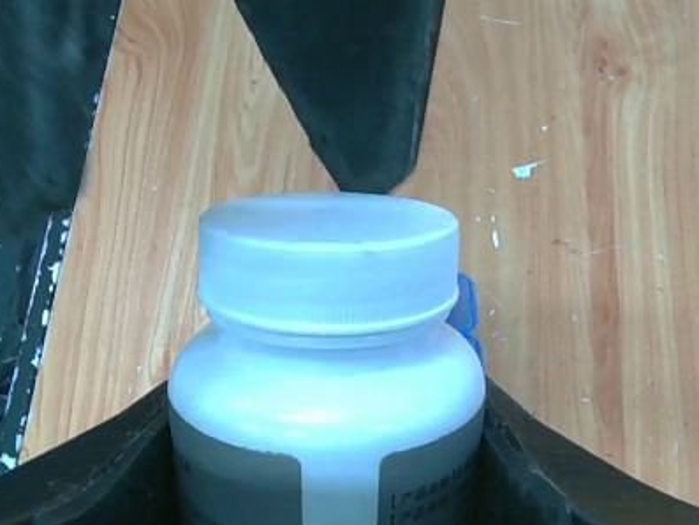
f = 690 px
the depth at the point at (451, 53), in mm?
roughly 378 millimetres
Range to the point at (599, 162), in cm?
roughly 35.6 centimetres
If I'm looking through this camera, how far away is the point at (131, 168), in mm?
roughly 352 millimetres
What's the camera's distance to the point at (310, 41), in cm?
roughly 11.4 centimetres
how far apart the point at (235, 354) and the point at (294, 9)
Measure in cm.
roughly 5.8 centimetres
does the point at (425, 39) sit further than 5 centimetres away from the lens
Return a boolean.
true
